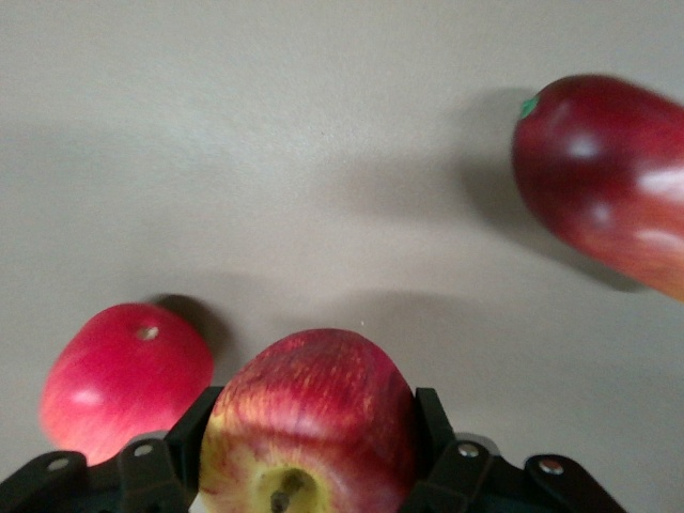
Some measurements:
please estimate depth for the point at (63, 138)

0.226 meters

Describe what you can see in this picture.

A black gripper has a red and yellow apple between its jaws, with a smooth pinkish-red fruit to the left and a shiny dark red fruit or vegetable at the upper right, all over a plain pale surface.

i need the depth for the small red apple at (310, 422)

0.113 meters

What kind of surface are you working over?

It's a plain, light grey surface.

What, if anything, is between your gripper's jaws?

A red and yellow apple

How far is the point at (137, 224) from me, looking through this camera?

0.231 meters

